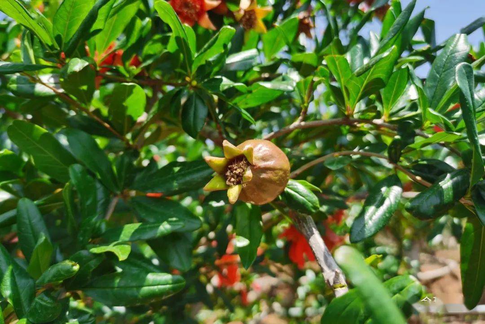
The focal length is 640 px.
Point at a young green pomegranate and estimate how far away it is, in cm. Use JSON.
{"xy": [250, 171], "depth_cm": 36.9}
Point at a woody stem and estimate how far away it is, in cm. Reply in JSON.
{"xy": [322, 255], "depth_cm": 36.1}
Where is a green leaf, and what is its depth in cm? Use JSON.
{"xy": [133, 288], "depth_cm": 37.0}
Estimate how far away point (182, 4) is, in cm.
46.4
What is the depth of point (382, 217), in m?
0.375
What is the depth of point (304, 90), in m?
0.438
